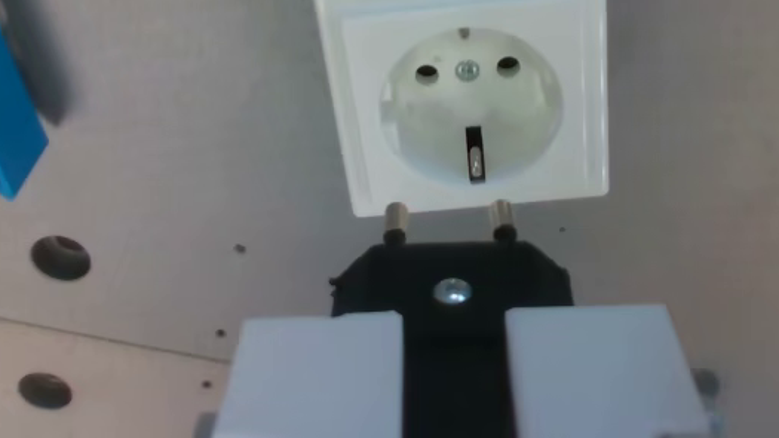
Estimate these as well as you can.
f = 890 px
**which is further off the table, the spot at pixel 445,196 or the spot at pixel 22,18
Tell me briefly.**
It's the spot at pixel 445,196.

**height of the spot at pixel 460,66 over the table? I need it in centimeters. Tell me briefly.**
Its height is 3.3 cm.

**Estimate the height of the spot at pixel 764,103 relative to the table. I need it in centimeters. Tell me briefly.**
Its height is 0.0 cm.

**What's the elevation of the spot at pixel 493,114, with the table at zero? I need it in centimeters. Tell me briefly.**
It's 3.5 cm up.

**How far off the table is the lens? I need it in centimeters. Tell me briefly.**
The camera is at 21.8 cm.

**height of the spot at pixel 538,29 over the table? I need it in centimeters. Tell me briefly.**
It's 4.9 cm up.

